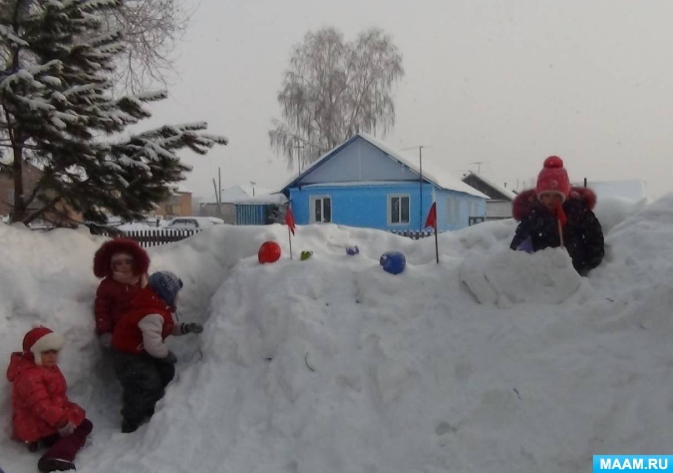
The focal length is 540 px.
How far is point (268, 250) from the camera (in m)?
5.277
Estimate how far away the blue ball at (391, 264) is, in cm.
471.5
